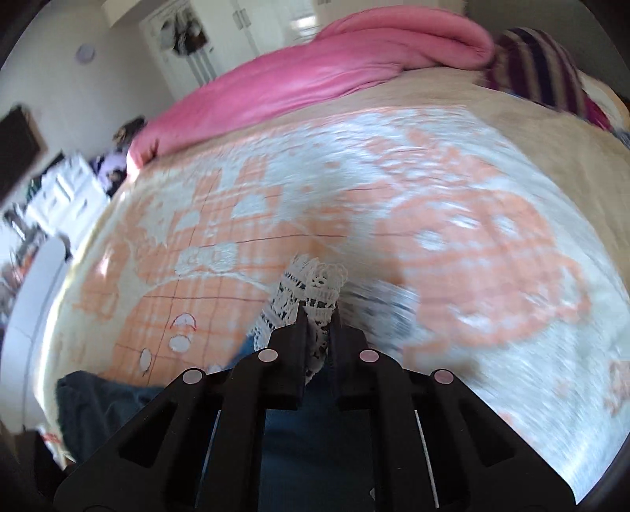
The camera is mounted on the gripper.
Work out how far the point at (381, 95) is from the camera's viewpoint. Measure in inches. A rough figure will do.
Answer: 21 in.
I need to know which of the point at (229, 285) and the point at (246, 130) is farther from the camera.
Answer: The point at (246, 130).
What is the distance between the point at (462, 154) and the point at (246, 130), measured point to point, in inches? A rough figure will do.
Answer: 22 in.
Which is at less depth: the point at (123, 201) or the point at (236, 323)?
Answer: The point at (236, 323).
What distance separates the point at (253, 277) from the camera, in inches? A rough figure will do.
Answer: 10 in.
How far is the point at (462, 154) from me, looking through this camera, in inches? A rough figure will do.
Answer: 10 in.
